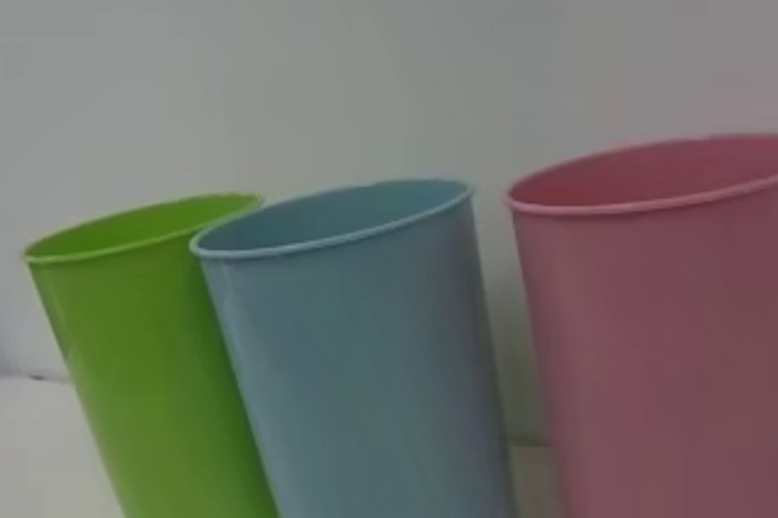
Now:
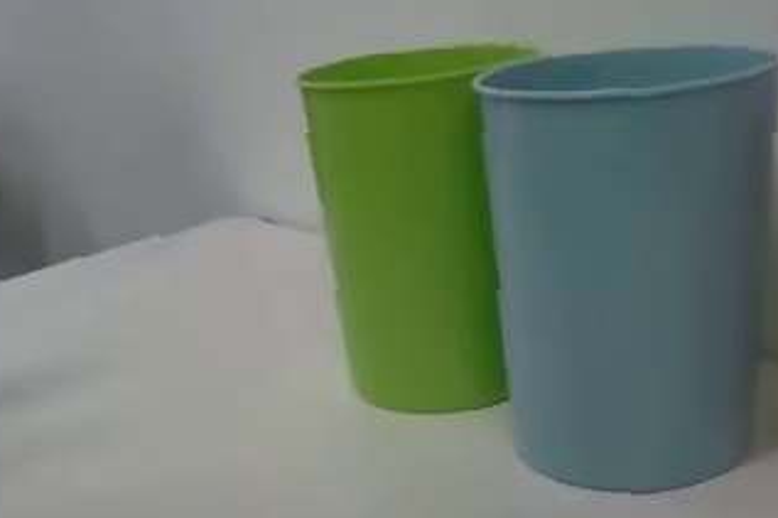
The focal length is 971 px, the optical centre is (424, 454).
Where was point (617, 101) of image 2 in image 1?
[322, 250]
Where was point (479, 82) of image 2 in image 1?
[196, 243]
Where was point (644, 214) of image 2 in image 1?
[369, 348]
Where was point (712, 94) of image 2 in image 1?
[409, 232]
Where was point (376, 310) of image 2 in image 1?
[141, 466]
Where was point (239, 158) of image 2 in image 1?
out of view
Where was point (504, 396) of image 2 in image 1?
out of view
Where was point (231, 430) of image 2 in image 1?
out of view
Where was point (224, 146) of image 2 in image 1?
out of view
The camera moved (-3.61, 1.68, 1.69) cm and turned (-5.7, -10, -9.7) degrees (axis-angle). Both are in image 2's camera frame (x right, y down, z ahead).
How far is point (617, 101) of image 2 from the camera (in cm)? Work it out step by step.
In image 1: (322, 250)
Lens distortion: small
With the camera's turn undone = (322, 250) rotated by (5.7, 10, 9.7) degrees = (536, 147)
Shift in x = 536 − 617 = -81 px
Pixels from centre = 536 − 424 = 112 px
Depth = (focal length × move right − pixels from centre × move ahead) ÷ shift = (971 × (-3.61) − 112 × 1.69) ÷ (-81) = (-3505.31 − 189.28) ÷ (-81) = -3694.59 ÷ (-81) = 45.6 cm
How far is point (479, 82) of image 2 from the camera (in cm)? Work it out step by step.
In image 1: (196, 243)
Lens distortion: small
With the camera's turn undone = (196, 243) rotated by (5.7, 10, 9.7) degrees = (412, 124)
Shift in x = 412 − 479 = -67 px
Pixels from centre = 412 − 424 = -12 px
Depth = (focal length × move right − pixels from centre × move ahead) ÷ shift = (971 × (-3.61) − (-12) × 1.69) ÷ (-67) = (-3505.31 − (-20.28)) ÷ (-67) = -3485.03 ÷ (-67) = 52.0 cm
